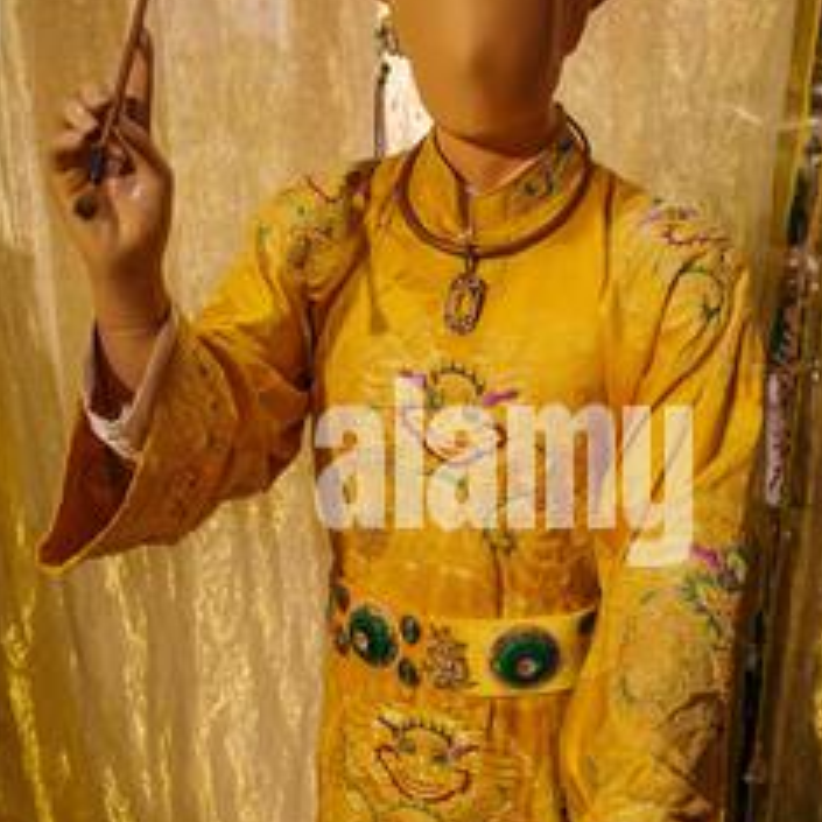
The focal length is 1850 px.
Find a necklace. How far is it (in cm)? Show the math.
Position in the image: (466, 243)
Opposite edges: (442, 309), (589, 145)
Apparent size = √((589 - 442)² + (309 - 145)²) = 220 px
Physical size ≈ 20.5 cm
Distance = focal length × physical size / apparent size = 1850 × 20.5 / 220 = 172.4 cm
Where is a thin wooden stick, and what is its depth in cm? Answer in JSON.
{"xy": [120, 89], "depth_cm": 158.6}
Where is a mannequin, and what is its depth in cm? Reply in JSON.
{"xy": [376, 330], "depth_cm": 176.0}
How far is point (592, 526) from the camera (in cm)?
177.7
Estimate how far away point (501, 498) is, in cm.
174.1
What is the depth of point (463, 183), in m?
1.732
